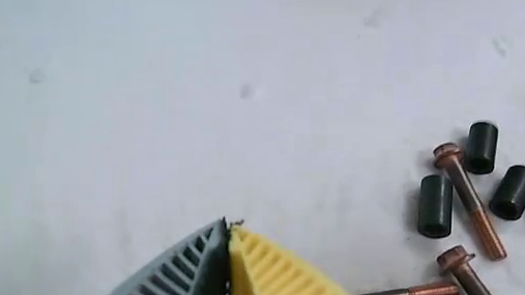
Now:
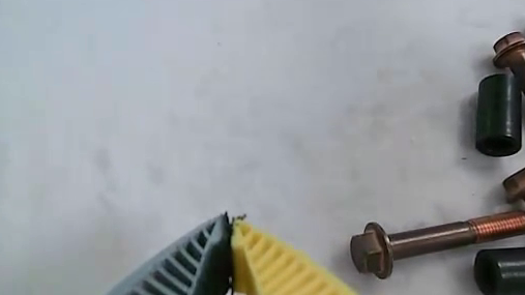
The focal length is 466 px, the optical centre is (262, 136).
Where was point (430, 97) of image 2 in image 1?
[383, 189]
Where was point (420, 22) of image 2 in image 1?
[378, 129]
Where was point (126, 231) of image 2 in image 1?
hidden
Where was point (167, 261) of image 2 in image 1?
on the gripper
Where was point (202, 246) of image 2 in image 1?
on the gripper
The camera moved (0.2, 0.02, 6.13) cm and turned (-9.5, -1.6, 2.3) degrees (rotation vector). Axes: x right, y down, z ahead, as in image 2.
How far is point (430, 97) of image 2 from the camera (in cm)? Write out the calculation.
In image 1: (383, 189)
Lens distortion: small
With the camera's turn undone = (383, 189) rotated by (9.5, 1.6, -2.3) degrees = (397, 106)
Shift in x = 397 − 430 = -33 px
Pixels from centre = 397 − 262 = 135 px
Depth = (focal length × move right − pixels from centre × move ahead) ÷ shift = (466 × 0.2 − 135 × 6.13) ÷ (-33) = (93.2 − 827.55) ÷ (-33) = -734.35 ÷ (-33) = 22.3 cm
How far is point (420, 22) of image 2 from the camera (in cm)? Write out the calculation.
In image 1: (378, 129)
Lens distortion: small
With the camera's turn undone = (378, 129) rotated by (9.5, 1.6, -2.3) degrees = (392, 45)
Shift in x = 392 − 420 = -28 px
Pixels from centre = 392 − 262 = 130 px
Depth = (focal length × move right − pixels from centre × move ahead) ÷ shift = (466 × 0.2 − 130 × 6.13) ÷ (-28) = (93.2 − 796.9) ÷ (-28) = -703.7 ÷ (-28) = 25.1 cm
